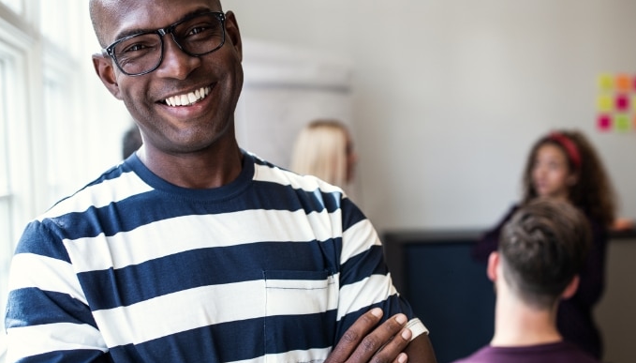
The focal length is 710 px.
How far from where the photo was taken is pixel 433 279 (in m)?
3.96

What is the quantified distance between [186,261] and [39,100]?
1.35 m

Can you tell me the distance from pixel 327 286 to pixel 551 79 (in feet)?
12.1

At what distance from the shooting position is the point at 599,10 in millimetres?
4489

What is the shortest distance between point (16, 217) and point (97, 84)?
3.84ft

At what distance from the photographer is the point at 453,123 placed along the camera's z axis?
440cm

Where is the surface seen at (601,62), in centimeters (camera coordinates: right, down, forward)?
(180, -75, 451)

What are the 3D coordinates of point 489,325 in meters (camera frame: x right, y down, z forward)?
(0.94, 0.79, 3.94)

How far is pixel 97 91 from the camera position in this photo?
125 inches

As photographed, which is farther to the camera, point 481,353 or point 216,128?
point 481,353

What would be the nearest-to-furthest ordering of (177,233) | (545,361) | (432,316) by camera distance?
(177,233) < (545,361) < (432,316)

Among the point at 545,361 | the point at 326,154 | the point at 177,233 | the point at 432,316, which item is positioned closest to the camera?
the point at 177,233

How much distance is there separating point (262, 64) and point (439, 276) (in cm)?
159

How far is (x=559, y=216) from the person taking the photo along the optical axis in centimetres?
223

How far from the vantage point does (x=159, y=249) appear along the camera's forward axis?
3.50 ft

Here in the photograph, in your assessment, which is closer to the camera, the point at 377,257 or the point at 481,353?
the point at 377,257

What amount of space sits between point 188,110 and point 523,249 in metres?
1.33

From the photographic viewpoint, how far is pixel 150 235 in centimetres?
107

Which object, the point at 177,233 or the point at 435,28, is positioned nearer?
the point at 177,233

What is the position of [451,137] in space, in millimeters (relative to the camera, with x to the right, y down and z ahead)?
(822, -272, 4398)

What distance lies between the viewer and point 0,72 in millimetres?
2078

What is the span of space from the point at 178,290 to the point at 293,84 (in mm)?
2351

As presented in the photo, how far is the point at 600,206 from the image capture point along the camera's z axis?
3.68 meters
